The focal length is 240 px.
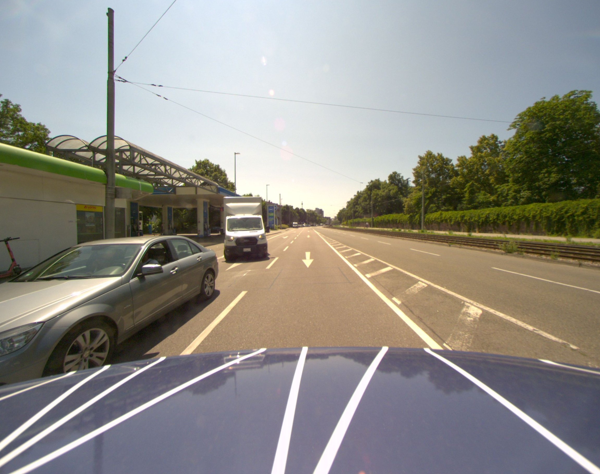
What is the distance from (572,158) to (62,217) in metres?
44.6

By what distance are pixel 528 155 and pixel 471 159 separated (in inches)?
606

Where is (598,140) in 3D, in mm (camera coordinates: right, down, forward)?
(27788, -8953, 20988)

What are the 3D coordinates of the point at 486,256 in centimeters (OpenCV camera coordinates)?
(895, 93, 1115)

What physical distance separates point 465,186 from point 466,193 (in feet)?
18.8

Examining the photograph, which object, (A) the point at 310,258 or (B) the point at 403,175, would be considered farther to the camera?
(B) the point at 403,175

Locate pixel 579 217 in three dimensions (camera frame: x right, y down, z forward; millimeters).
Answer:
(21765, -1506, 17805)

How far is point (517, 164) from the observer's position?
24555 millimetres

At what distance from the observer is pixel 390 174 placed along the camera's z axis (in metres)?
76.2

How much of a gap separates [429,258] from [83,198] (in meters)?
15.8

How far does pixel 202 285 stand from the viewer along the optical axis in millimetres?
4939

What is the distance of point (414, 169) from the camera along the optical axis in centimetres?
4720

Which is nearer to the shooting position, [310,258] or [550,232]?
[310,258]

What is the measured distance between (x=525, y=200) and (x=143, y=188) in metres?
33.2

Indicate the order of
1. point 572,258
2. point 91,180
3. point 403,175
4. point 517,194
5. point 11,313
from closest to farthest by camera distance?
point 11,313
point 91,180
point 572,258
point 517,194
point 403,175

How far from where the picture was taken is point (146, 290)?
3.38 m

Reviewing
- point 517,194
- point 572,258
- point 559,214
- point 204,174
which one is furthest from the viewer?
point 204,174

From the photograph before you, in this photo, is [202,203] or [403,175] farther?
[403,175]

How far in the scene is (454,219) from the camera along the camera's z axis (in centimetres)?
3290

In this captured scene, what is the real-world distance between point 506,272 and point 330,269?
5.65 meters

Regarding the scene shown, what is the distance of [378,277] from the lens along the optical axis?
23.4 feet

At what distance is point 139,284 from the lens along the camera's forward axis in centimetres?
323

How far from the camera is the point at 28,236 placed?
28.3 feet
